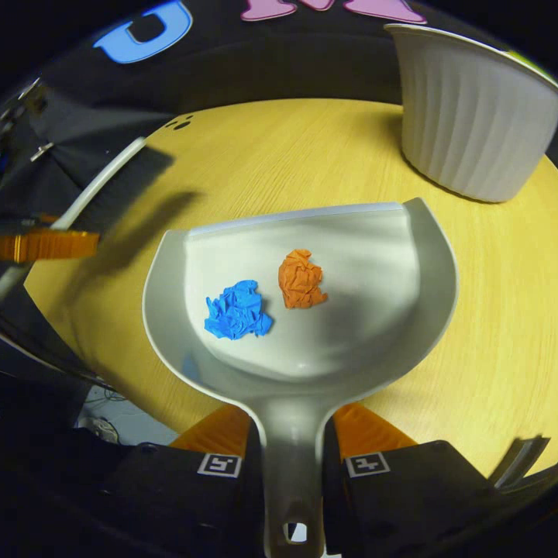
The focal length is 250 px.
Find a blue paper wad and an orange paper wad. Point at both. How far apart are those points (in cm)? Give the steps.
Blue paper wad: pixel (238, 310), depth ≈ 16.3 cm
Orange paper wad: pixel (301, 279), depth ≈ 16.3 cm
Offset across the image ≈ 4.8 cm
Depth offset = 16.3 - 16.3 = 0.0 cm
Total distance = sqrt(offset across the image^2 + depth offset^2) = sqrt(4.8^2 + 0.0^2) = 4.8 cm
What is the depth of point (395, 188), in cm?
22.1
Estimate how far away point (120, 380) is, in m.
0.18
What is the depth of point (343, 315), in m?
0.15
